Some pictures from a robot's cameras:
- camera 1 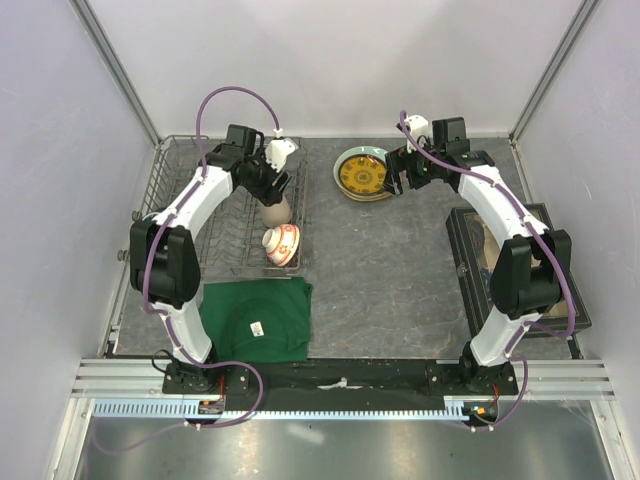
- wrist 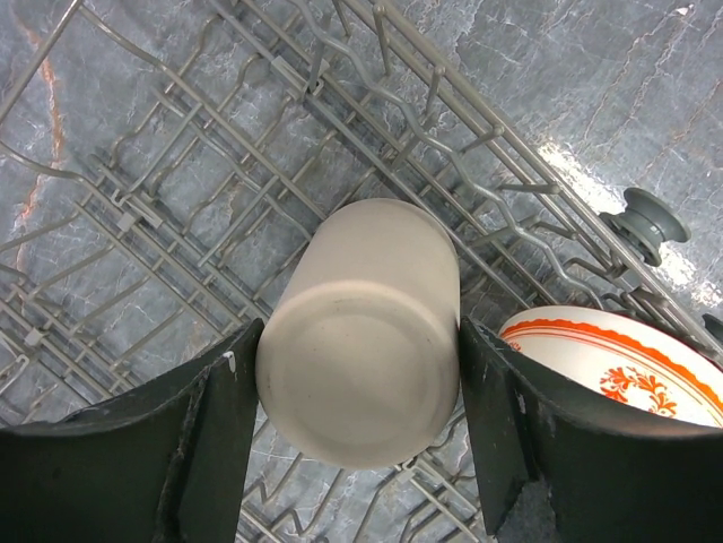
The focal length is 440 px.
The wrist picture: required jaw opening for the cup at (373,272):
56mm.
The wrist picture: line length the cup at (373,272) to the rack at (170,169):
192mm.
